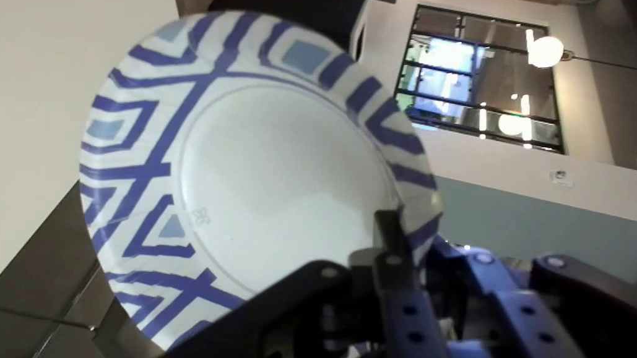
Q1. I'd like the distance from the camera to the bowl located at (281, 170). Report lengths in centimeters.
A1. 19.8

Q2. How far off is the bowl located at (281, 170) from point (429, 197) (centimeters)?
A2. 7.8

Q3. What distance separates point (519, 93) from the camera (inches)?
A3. 187.6

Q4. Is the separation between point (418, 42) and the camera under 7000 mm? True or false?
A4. True

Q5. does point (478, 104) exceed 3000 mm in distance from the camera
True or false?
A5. True

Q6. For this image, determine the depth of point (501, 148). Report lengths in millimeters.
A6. 3389

